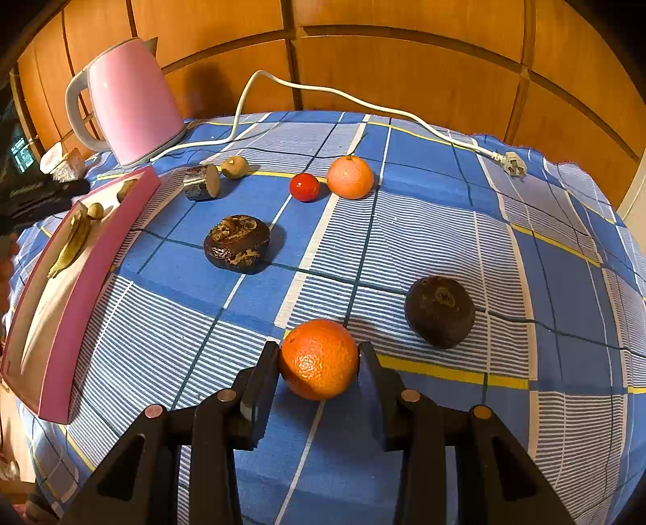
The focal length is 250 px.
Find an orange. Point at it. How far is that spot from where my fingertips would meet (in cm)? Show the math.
Where the fingertips would meet: at (320, 350), depth ~ 12.9 cm
Orange: at (319, 358), depth ~ 10.0 cm
Forward = object depth - fingertip depth = 10.0 - 12.9 = -2.9 cm
Right of the fingertips ~ 0.0 cm
Down from the fingertips ~ -0.5 cm
Distance = sqrt(forward**2 + right**2 + down**2) = sqrt((-2.9)**2 + 0.0**2 + (-0.5)**2) = 2.9 cm
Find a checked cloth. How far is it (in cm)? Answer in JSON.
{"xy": [444, 226], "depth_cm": 18.4}
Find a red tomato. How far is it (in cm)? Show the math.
Position in the image: (304, 187)
Edges: (288, 187), (320, 187)
Size in pixels = 320 - 288 = 32 px
True size ~ 2.7 cm
Distance = focal length * true size / size in pixels = 250 * 2.7 / 32 = 21.1 cm
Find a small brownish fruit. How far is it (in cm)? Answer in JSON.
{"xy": [234, 166], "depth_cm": 22.4}
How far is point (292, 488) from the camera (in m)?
0.09
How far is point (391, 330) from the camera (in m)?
0.14
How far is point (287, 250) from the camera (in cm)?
17.9
